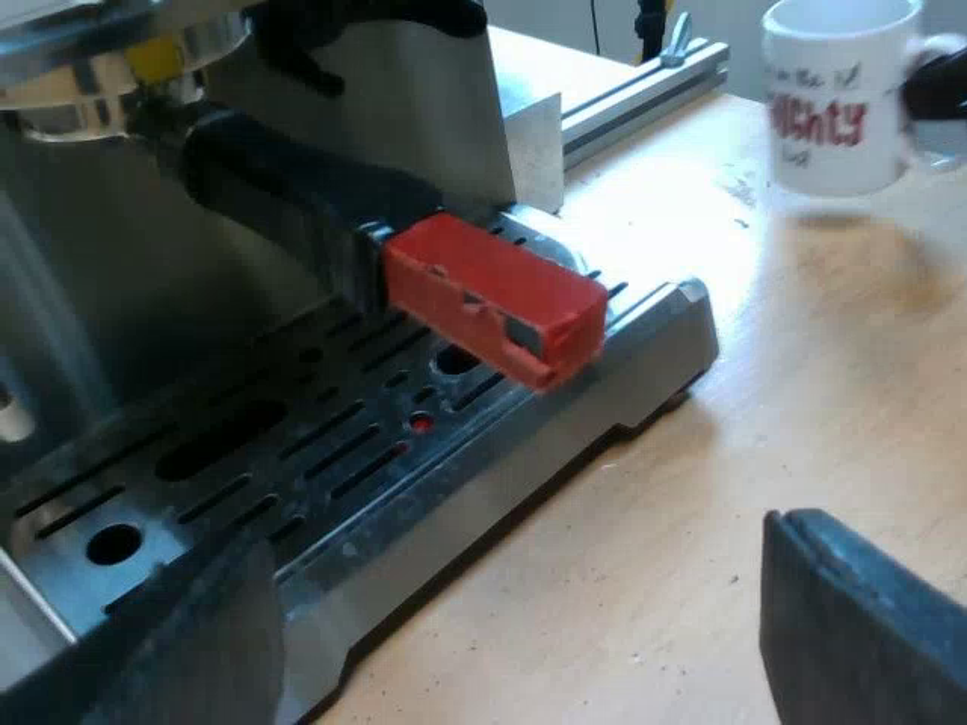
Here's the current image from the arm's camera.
depth of the white mug near x=839, y=98: 49.6 centimetres
estimated width of the red block near x=491, y=295: 2.4 centimetres
camera range to the red block near x=491, y=295: 17.6 centimetres
which nearer the wooden table near x=786, y=438 vs the holder near x=287, y=189: the holder
